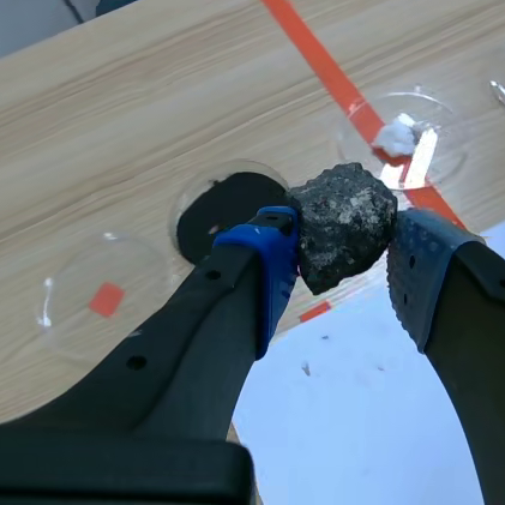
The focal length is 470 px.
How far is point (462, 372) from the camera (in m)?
0.10
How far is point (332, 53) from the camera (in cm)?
40.8
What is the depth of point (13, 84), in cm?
45.2
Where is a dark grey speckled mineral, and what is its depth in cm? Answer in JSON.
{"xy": [344, 223], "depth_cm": 12.3}
